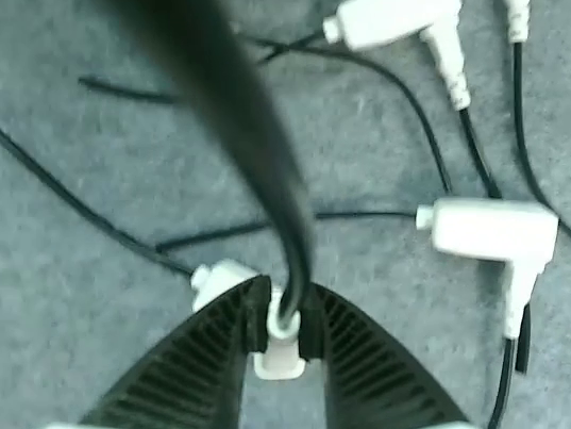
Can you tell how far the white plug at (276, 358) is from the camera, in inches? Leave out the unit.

4.9

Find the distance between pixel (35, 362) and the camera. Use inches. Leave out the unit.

10.8

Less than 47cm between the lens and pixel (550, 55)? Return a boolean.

true

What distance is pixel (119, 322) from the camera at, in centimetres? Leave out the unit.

26.2

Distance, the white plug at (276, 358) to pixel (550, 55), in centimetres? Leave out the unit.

17.9

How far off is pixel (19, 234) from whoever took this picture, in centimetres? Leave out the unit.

26.3

